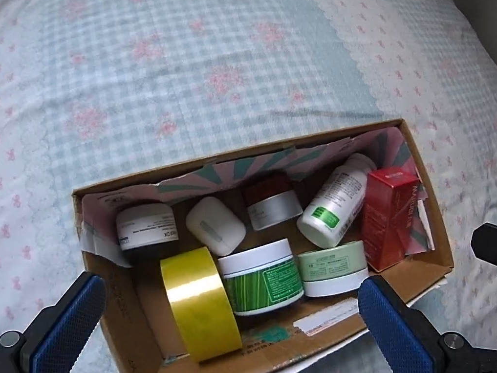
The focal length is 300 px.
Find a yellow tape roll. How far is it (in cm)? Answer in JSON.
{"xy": [202, 305], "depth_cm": 20.6}
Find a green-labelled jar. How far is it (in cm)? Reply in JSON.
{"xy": [264, 278], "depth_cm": 24.3}
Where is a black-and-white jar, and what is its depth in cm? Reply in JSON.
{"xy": [146, 231], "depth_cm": 24.8}
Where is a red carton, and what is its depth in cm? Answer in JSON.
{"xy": [390, 219], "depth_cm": 26.9}
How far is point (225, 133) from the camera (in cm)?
33.5
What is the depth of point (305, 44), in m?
0.38
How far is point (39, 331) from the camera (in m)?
0.07
